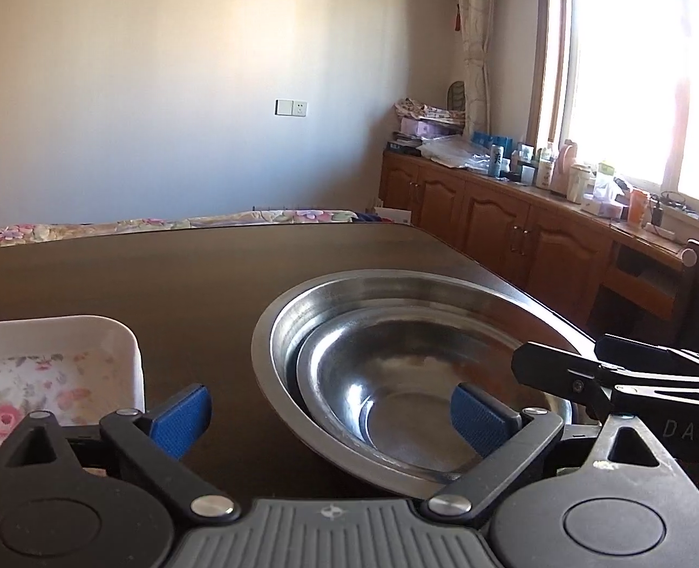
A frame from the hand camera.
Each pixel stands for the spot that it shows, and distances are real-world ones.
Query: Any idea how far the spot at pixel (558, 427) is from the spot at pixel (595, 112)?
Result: 6.5ft
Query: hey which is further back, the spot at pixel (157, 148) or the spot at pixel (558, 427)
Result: the spot at pixel (157, 148)
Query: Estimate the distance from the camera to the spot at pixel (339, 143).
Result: 7.1ft
